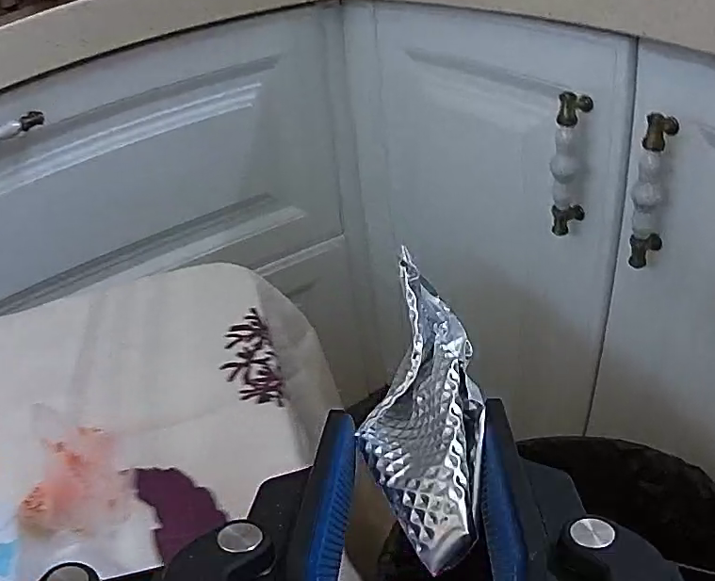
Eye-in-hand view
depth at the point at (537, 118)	444 mm
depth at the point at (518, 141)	474 mm
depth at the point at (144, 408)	258 mm
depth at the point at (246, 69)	608 mm
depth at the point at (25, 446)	243 mm
